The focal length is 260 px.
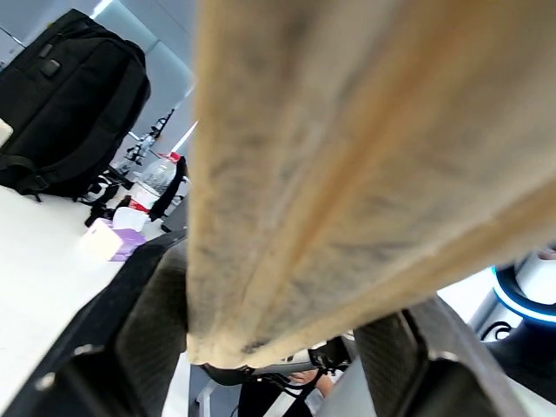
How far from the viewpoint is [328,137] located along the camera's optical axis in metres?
0.036

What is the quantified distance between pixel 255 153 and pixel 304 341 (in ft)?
0.184

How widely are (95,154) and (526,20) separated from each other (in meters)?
0.861

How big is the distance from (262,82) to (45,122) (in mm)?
796

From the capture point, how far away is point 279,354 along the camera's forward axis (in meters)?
0.081

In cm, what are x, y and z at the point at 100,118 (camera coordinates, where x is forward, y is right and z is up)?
(66.2, -45.0, 26.2)

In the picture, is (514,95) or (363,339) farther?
(363,339)

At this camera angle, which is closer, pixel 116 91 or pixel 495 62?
pixel 495 62

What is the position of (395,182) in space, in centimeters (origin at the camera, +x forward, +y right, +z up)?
(3.8, 1.7, 0.6)

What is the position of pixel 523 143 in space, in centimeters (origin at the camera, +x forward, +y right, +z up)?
(3.3, 3.1, 1.0)

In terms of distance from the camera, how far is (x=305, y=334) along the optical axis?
2.71 inches

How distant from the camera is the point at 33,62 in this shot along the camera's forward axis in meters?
0.558

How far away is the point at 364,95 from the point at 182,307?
0.208 feet

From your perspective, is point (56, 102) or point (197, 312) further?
point (56, 102)

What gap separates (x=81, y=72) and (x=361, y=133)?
2.580ft

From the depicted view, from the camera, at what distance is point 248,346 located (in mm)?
77

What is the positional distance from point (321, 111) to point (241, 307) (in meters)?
0.047

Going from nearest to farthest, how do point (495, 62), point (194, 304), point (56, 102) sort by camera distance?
point (495, 62) → point (194, 304) → point (56, 102)

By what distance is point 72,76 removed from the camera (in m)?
0.582

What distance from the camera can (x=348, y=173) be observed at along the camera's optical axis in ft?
0.126

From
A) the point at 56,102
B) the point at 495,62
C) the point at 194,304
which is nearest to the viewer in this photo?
the point at 495,62

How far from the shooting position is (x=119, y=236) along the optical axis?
0.654 meters

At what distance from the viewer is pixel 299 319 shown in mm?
64
